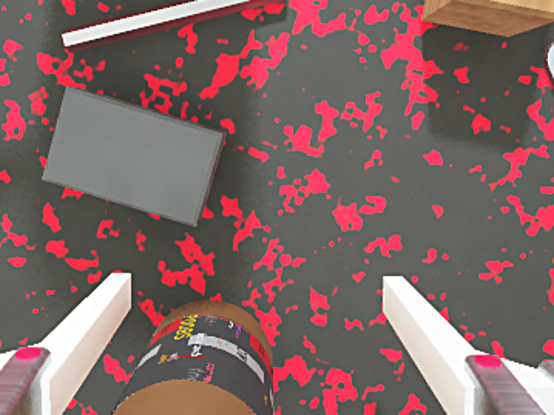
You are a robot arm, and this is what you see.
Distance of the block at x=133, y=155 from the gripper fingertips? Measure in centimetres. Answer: 6.3
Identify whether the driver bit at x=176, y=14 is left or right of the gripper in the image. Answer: left
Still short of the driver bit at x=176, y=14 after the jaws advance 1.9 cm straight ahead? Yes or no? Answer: Yes.
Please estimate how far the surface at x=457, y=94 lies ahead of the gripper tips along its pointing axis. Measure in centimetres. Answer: 4.3
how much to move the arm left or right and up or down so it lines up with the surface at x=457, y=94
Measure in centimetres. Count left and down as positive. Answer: (-7.4, -6.0)
